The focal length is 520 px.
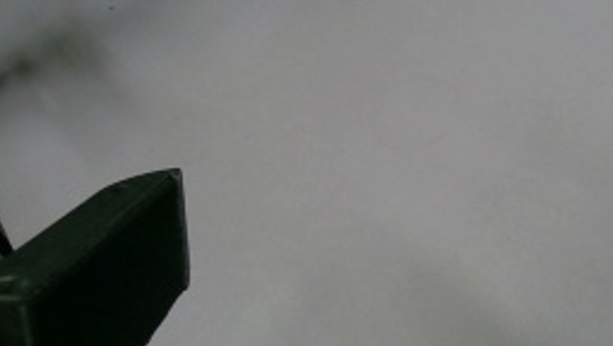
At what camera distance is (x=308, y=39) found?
277 mm

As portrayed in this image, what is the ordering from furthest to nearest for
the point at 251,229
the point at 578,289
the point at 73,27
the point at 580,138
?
the point at 73,27, the point at 251,229, the point at 580,138, the point at 578,289

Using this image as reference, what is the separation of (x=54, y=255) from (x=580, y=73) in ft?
0.622

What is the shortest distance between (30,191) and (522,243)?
10.65 inches

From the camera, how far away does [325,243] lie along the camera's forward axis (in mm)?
205

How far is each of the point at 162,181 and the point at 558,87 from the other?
16.2 cm

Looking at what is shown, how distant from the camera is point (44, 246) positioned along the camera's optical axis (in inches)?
2.82

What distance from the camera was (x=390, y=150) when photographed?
0.701ft

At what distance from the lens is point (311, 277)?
0.658ft

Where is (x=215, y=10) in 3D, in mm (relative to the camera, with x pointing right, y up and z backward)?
(-56, 102, -335)

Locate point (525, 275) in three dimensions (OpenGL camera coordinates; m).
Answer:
(0.071, -0.033, -0.162)

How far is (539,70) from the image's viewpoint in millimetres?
199

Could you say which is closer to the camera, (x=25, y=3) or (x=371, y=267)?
(x=371, y=267)

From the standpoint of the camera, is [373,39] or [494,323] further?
[373,39]

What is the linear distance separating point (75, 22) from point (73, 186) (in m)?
0.168

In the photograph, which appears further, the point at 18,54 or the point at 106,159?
the point at 18,54

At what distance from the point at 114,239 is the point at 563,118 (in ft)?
0.544

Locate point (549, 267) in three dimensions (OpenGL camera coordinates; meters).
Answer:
(0.078, -0.031, -0.160)

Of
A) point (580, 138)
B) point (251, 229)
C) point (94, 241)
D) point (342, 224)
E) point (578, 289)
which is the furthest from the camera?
point (251, 229)

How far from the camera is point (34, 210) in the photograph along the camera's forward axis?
0.996 ft

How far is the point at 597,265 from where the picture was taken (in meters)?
0.153

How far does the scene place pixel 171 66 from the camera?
1.052ft

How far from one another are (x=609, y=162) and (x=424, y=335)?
8.7 cm
